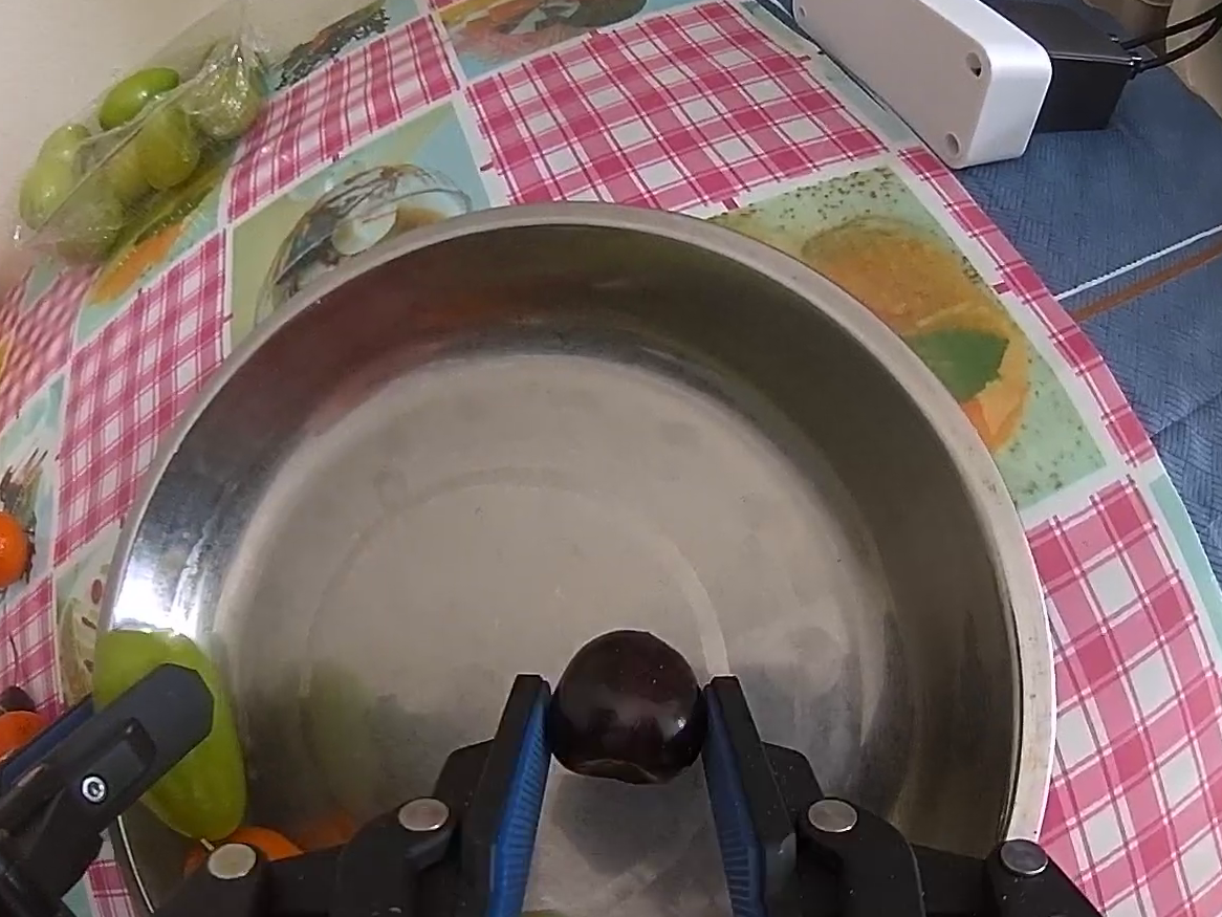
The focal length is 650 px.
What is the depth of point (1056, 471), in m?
0.133
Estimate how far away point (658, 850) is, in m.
0.130
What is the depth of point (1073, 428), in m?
0.134
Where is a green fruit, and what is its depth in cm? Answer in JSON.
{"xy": [196, 800], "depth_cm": 11.8}
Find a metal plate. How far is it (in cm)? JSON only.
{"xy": [528, 431], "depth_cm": 16.6}
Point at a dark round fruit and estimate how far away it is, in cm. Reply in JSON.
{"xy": [627, 714], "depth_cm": 11.0}
